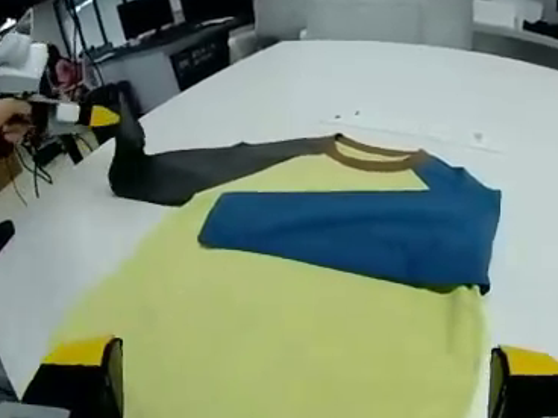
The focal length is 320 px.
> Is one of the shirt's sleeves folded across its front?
Yes, the blue sleeve is folded across the front.
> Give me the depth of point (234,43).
Roughly 208.4 cm
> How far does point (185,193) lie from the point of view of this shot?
Roughly 41.4 cm
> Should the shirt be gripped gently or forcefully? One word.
Gently
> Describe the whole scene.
A long-sleeved shirt with a yellow body, one blue sleeve and one dark grey sleeve lies on a large white table. Black and yellow gripper tips show at the bottom corners, and another gripper is by the dark sleeve on the left. Dark screens and other equipment are in the background.
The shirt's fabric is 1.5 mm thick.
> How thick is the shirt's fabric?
1.5 mm
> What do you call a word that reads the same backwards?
A palindrome
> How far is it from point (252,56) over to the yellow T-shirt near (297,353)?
Roughly 97.1 cm
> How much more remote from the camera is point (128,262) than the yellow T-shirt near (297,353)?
Roughly 10.6 cm
